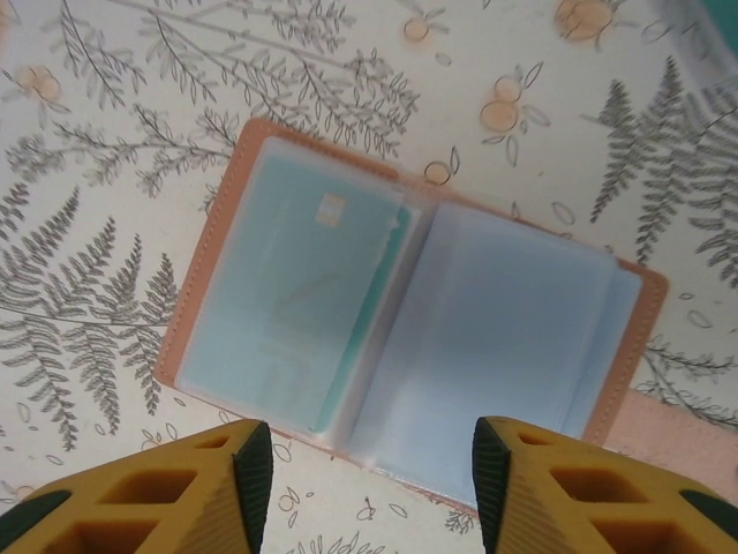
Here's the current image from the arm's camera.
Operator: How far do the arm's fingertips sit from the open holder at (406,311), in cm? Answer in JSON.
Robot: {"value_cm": 7.1}
